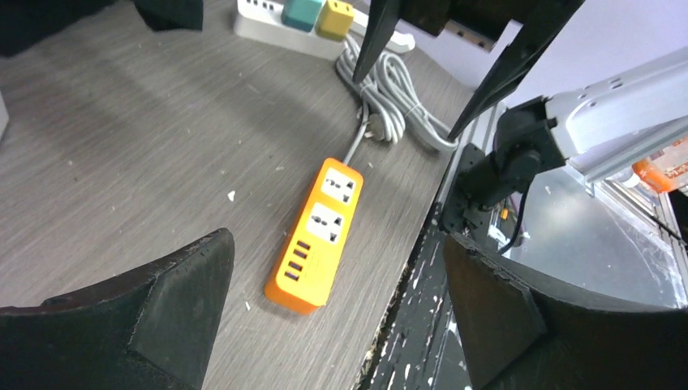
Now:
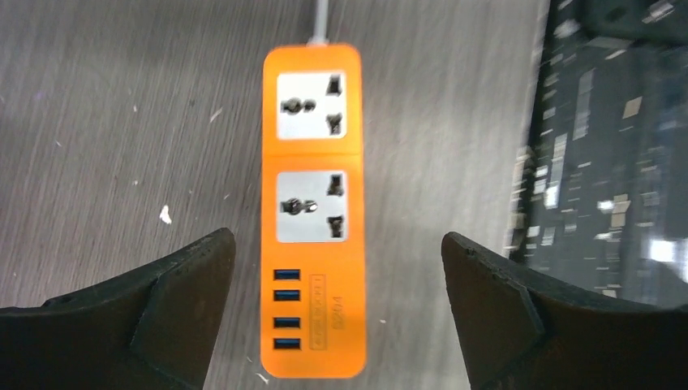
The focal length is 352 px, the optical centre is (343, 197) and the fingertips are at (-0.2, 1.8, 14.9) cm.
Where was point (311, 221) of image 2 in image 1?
[323, 229]
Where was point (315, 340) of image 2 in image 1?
[306, 280]
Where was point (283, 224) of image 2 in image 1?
[310, 224]
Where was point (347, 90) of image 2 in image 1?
[354, 189]
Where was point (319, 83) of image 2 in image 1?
[344, 180]
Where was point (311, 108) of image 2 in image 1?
[338, 187]
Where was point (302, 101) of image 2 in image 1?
[335, 182]
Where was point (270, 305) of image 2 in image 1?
[290, 254]
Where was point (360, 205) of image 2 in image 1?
[345, 235]
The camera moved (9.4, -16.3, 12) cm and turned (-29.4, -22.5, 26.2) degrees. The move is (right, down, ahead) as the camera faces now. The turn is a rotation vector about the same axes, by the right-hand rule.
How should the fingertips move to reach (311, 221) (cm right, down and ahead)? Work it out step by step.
Same point in image 1: (323, 229)
Lens distortion: small
With the camera's turn undone = (323, 229) rotated by (29.4, 22.5, -26.2) degrees = (441, 10)
Parallax in y = 10 - 221 = -211 px
Pixels from centre = 10 - 197 = -187 px
Depth = (focal length * move down - pixels from centre * move ahead) / parallax = (352 * (-16.3) - (-187) * 12) / (-211) = (-5737.6 - (-2244)) / (-211) = -3493.6 / (-211) = 16.6 cm
Right of the camera = (x - centre x) * depth / focal length = (311 - 343) * 16.6 / 352 = -1.5 cm
Down from the camera = (y - centre y) * depth / focal length = (221 - 197) * 16.6 / 352 = 1.1 cm
Offset = (right, down, depth) - fingertips = (-1.5, 1.1, 16.6) - (-0.2, 1.8, 14.9) = (-1.3, -0.7, 1.7) cm
Would the fingertips close on that exact spot? no
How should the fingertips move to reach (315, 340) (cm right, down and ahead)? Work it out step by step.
Same point in image 1: (306, 280)
Lens distortion: small
With the camera's turn undone = (306, 280) rotated by (29.4, 22.5, -26.2) degrees = (446, 73)
Parallax in y = 73 - 340 = -267 px
Pixels from centre = 73 - 197 = -124 px
Depth = (focal length * move down - pixels from centre * move ahead) / parallax = (352 * (-16.3) - (-124) * 12) / (-267) = (-5737.6 - (-1488)) / (-267) = -4249.6 / (-267) = 15.9 cm
Right of the camera = (x - centre x) * depth / focal length = (315 - 343) * 15.9 / 352 = -1.3 cm
Down from the camera = (y - centre y) * depth / focal length = (340 - 197) * 15.9 / 352 = 6.5 cm
Offset = (right, down, depth) - fingertips = (-1.3, 6.5, 15.9) - (-0.2, 1.8, 14.9) = (-1.1, 4.7, 1.0) cm
Would the fingertips close on that exact spot? no
